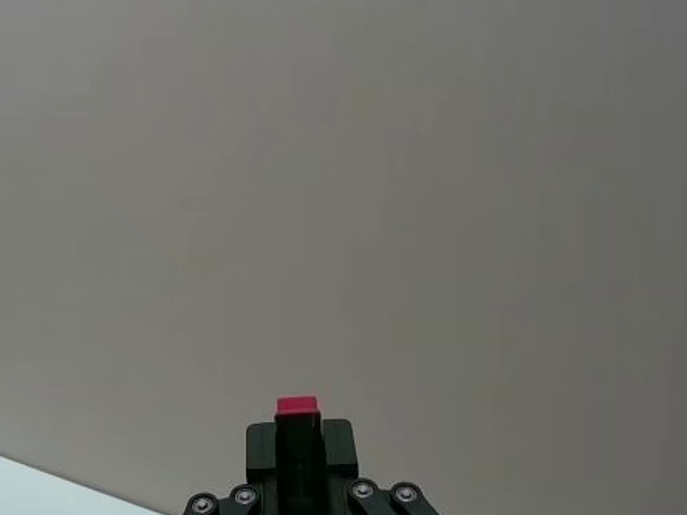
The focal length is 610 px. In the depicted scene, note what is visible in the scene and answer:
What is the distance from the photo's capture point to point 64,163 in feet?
1.49

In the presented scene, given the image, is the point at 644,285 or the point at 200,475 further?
the point at 200,475

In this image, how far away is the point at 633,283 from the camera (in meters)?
0.40

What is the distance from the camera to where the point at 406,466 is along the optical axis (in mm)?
493

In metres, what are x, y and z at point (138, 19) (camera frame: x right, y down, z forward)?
(-0.138, -0.161, 0.397)

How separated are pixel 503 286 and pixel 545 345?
0.05 metres

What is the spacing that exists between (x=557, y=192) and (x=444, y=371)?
0.15m

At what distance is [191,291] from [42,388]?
0.21 metres

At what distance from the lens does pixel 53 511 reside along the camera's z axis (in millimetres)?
502

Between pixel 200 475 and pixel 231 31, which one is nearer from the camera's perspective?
pixel 231 31

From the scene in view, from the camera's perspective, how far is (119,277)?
1.605 ft

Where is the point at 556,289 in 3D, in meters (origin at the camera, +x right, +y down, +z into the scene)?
(0.140, 0.022, 0.416)

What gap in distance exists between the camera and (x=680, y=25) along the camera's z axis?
0.35 m

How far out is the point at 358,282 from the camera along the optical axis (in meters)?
0.45

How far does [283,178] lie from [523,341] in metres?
0.20

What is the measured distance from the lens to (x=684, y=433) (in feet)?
1.39

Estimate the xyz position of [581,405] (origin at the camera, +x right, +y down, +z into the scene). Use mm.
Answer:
(165, 104, 438)

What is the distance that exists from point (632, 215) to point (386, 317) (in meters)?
0.17

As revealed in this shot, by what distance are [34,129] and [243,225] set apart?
0.584 ft

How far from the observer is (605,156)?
38.1 cm
